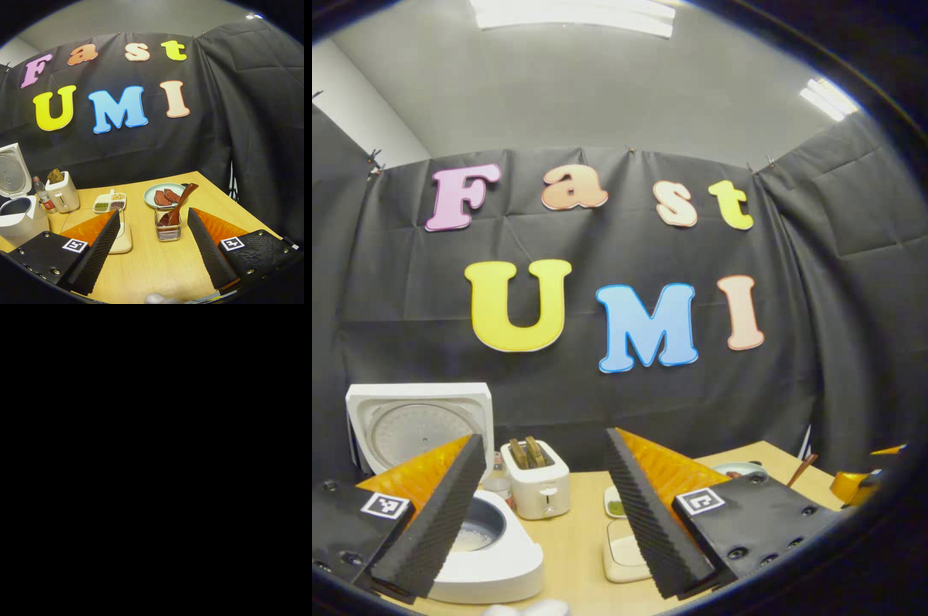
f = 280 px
Query: Please estimate how far the point at (371, 273) lies from the point at (738, 215). [mm]
Result: The direct distance between the point at (371, 273) and the point at (738, 215) works out to 1595 mm.
Query: What's the front-to-back distance from the point at (371, 273) to the point at (725, 195), relative to the camera (mm)?
Result: From the camera, the point at (725, 195) is more distant than the point at (371, 273) by 467 mm.
Query: What's the z-distance of the point at (738, 215) from the camera (mm)?
Result: The camera is separated from the point at (738, 215) by 1155 mm.
Query: Depth of the point at (730, 441) from the viewer (mm)?
Result: The distance between the lens and the point at (730, 441) is 963 mm.
Query: please estimate depth for the point at (531, 230)
[mm]
Result: The depth at the point at (531, 230) is 905 mm.
Query: How far off is the point at (671, 121) from whoever took this picture (mm)?
Result: In this image, the depth of the point at (671, 121) is roughly 1836 mm.
Query: Please report the distance between the lens and the point at (546, 124). [mm]
Result: The distance between the lens and the point at (546, 124) is 1824 mm.
Query: Roughly how far is the point at (730, 441) from the point at (725, 195) in the actual scene (mm)?
Result: The Euclidean distance from the point at (730, 441) to the point at (725, 195) measures 1219 mm.
